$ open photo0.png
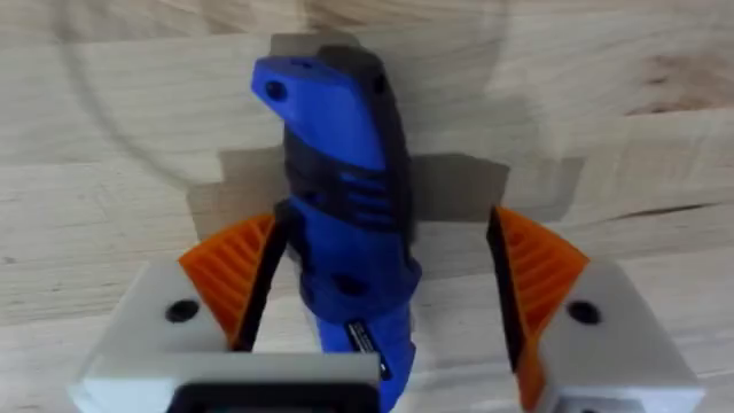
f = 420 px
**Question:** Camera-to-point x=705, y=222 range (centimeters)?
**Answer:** 23.3

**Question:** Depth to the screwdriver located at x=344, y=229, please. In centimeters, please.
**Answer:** 17.9

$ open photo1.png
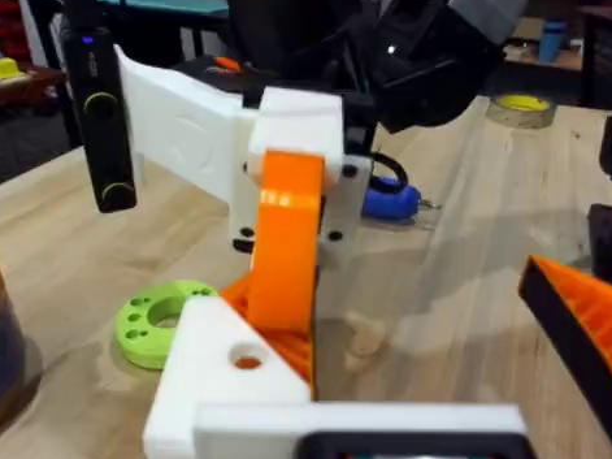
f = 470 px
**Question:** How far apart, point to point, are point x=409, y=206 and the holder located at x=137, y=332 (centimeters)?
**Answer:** 30.0

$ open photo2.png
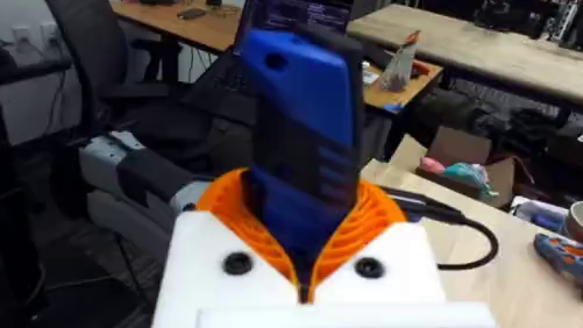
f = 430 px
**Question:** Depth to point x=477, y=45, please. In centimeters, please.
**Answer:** 223.1

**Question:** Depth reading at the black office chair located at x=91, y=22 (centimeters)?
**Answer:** 155.7

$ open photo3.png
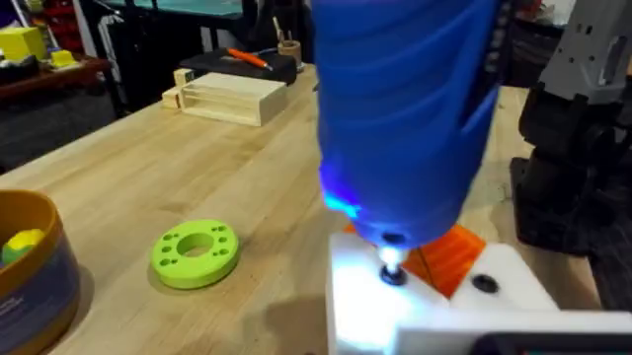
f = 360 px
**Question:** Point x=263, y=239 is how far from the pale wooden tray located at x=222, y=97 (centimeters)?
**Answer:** 37.6

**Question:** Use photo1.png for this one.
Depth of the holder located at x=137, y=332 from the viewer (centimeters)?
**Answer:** 36.7

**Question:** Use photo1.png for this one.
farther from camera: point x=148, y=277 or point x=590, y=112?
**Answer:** point x=590, y=112

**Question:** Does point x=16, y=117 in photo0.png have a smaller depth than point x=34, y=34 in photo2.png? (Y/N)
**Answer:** Y.

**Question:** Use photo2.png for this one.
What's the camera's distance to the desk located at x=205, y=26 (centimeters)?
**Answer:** 188.7

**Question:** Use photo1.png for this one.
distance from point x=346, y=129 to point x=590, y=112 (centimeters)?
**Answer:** 78.7

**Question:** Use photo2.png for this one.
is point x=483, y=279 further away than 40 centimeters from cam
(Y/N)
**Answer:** Y.

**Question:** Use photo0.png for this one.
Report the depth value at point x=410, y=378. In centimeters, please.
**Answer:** 28.8

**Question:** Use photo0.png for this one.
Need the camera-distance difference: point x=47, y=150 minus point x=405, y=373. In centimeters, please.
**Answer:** -5.6

